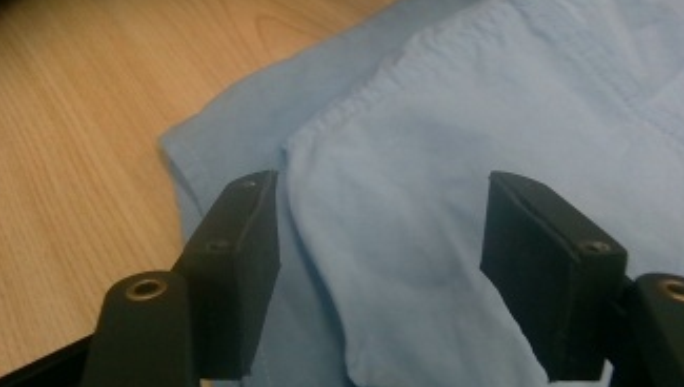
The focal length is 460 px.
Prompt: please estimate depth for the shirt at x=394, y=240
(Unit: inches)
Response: 4.7 inches

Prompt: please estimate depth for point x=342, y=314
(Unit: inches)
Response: 4.4 inches

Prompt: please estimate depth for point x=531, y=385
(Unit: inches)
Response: 4.0 inches

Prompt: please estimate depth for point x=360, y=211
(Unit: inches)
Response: 4.8 inches

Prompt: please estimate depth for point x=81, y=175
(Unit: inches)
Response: 5.5 inches

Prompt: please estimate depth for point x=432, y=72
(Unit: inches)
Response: 5.3 inches

